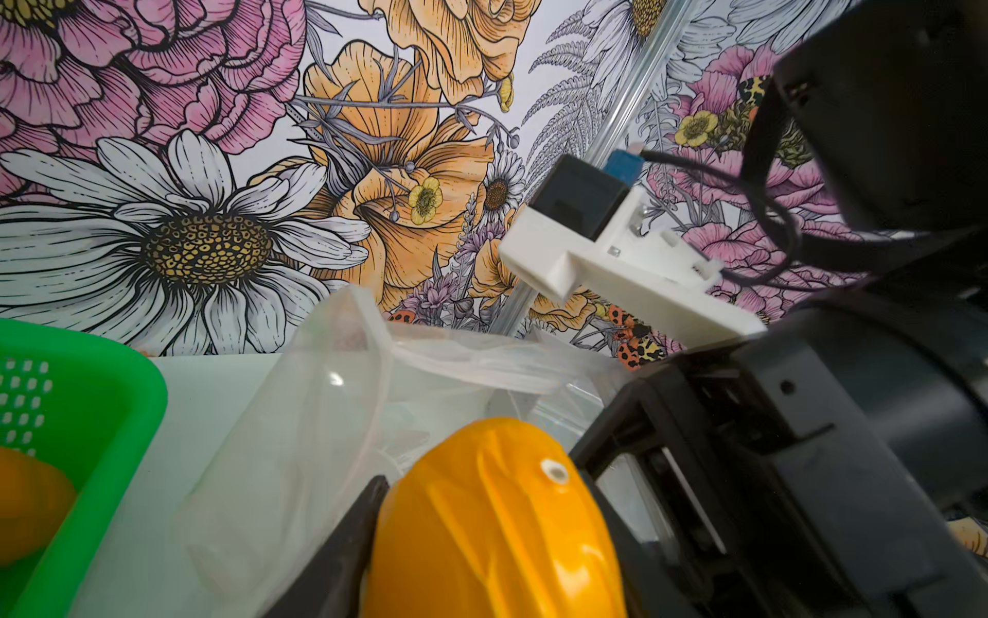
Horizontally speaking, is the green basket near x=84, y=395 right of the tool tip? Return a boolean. False
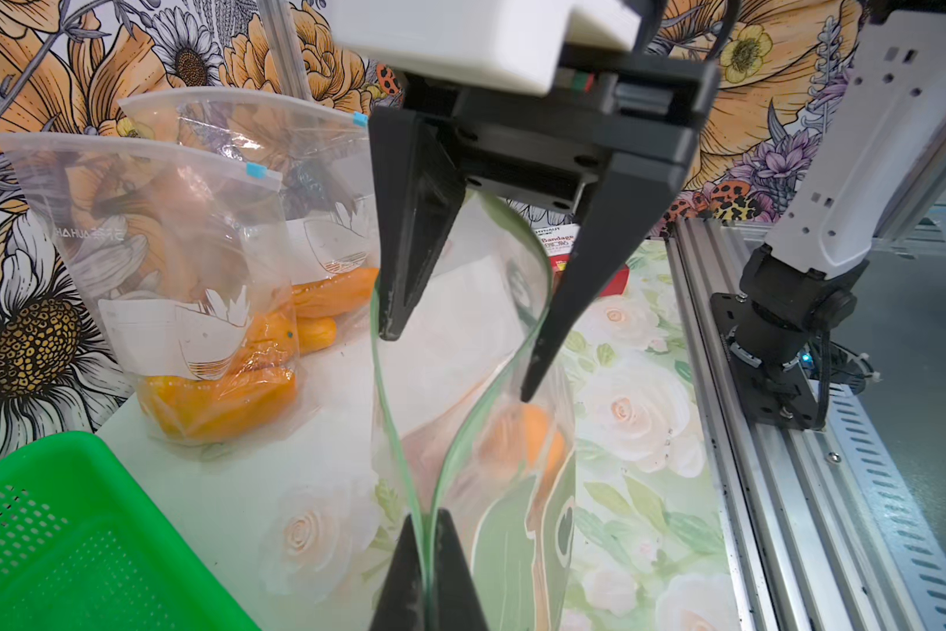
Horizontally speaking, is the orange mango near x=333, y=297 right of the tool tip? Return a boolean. False
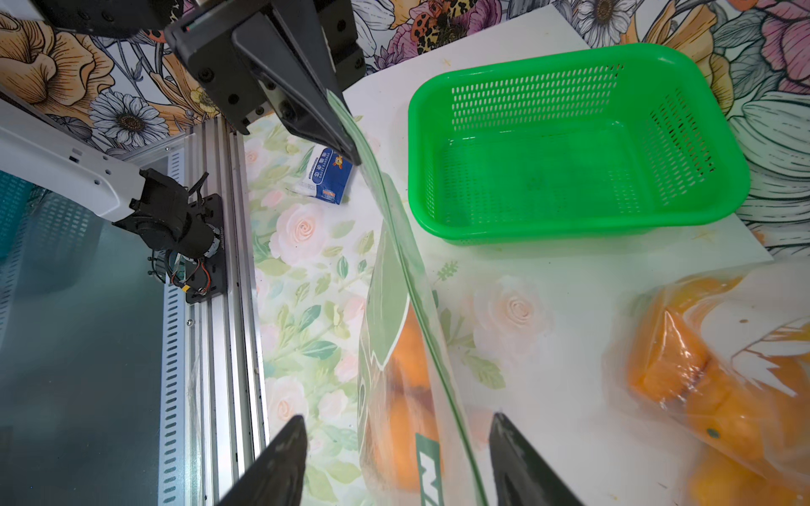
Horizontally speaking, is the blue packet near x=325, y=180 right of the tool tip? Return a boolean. False
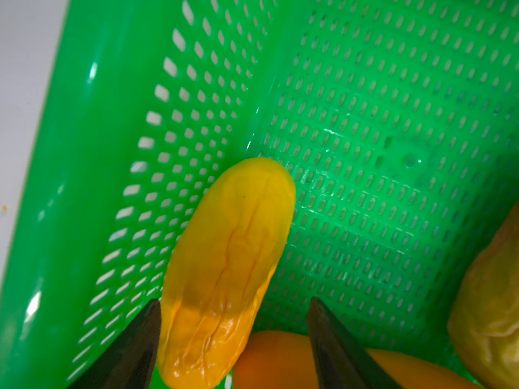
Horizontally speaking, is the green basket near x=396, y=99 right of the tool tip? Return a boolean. True
